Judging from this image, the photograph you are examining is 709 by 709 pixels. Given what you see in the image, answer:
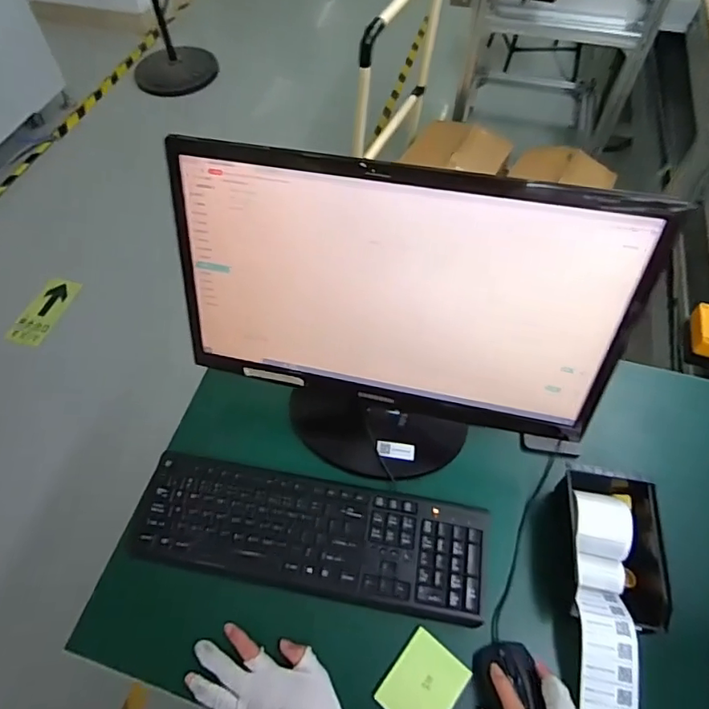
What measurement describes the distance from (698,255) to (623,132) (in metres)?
1.067

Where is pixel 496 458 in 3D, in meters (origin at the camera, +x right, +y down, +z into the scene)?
(0.202, 0.148, 0.776)

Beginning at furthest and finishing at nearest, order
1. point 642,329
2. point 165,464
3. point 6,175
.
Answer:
1. point 6,175
2. point 642,329
3. point 165,464

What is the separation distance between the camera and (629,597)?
662mm

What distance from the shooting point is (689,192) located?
1243 mm

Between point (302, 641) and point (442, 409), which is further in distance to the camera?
point (442, 409)

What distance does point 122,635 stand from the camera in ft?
2.094

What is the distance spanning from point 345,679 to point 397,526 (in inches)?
7.05

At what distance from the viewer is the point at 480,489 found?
75.0cm

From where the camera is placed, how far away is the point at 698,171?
1.208m

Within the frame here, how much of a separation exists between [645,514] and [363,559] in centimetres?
35.7

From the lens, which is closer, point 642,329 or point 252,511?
point 252,511

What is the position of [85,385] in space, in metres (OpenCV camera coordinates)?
(-1.325, 0.147, 2.531)

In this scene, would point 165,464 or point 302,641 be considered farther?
point 165,464

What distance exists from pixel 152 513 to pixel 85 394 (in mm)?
2149

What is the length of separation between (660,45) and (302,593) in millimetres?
1989

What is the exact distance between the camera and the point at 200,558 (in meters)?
0.681

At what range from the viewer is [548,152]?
1.760 meters

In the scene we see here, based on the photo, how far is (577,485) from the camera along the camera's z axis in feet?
2.404

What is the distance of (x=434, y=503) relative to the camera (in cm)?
71.9

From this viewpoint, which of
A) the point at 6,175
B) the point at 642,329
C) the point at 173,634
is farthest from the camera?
the point at 6,175

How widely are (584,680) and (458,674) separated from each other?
0.439ft

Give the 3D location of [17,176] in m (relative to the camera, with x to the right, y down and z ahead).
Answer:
(-1.603, -0.845, 2.371)
